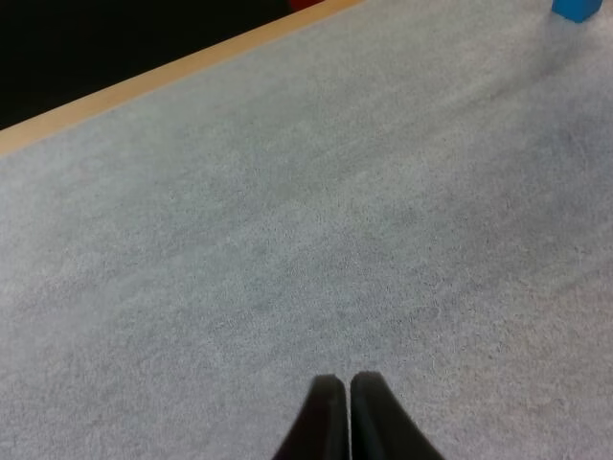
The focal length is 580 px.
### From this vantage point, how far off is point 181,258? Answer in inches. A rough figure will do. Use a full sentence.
The range from the camera to point 181,258 is 22 in.

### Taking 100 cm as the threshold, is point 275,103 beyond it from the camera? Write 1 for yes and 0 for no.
0

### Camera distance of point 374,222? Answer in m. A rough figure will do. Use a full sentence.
Point 374,222 appears at a camera distance of 0.54 m.

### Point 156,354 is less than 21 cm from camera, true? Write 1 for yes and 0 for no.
0

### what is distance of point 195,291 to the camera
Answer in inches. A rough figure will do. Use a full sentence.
The z-distance from the camera to point 195,291 is 21 in.

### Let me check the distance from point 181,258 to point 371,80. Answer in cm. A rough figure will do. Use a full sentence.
The distance from point 181,258 to point 371,80 is 29 cm.

